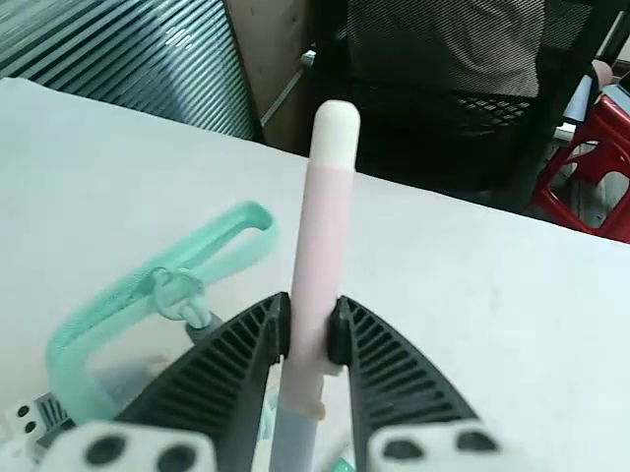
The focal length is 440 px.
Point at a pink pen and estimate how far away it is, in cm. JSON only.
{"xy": [328, 196], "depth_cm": 13.3}
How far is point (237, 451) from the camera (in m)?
0.089
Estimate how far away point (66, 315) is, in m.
0.428
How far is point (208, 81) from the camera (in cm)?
102.6
